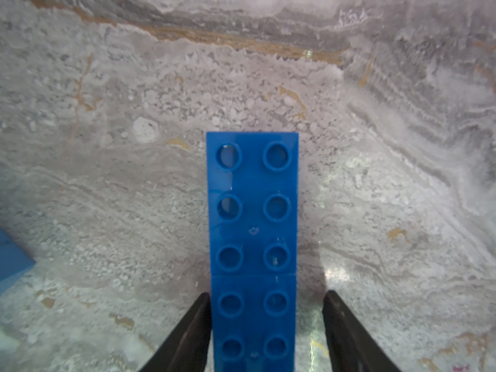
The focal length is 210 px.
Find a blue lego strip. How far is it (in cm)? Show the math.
Position in the image: (252, 225)
Edge pixels: (210, 252), (296, 252)
Span in pixels = 296 - 210 = 86 px
Real span ~ 3.1 cm
Distance = focal length * real span / span in pixels = 210 * 3.1 / 86 = 7.6 cm
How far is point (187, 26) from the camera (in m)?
0.08
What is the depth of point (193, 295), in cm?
9.7
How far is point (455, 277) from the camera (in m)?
0.10
